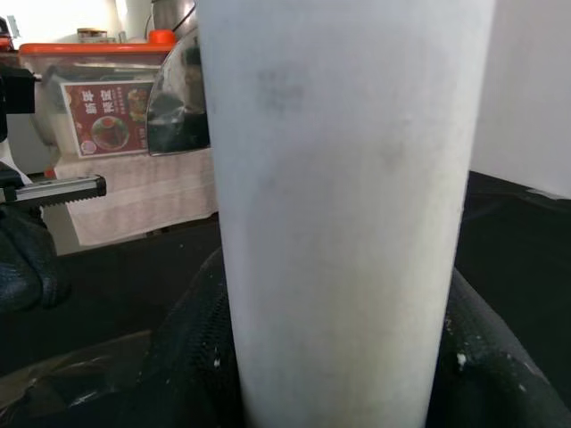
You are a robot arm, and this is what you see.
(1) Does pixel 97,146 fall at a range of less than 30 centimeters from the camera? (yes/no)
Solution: No
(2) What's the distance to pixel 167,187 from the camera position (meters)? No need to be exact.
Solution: Around 0.74 meters
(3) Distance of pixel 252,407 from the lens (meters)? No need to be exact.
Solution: Around 0.06 meters
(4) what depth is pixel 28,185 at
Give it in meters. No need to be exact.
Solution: Around 0.21 meters
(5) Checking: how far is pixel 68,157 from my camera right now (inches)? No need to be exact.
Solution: Around 25 inches
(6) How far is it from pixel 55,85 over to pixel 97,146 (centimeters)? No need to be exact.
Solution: Around 12 centimeters
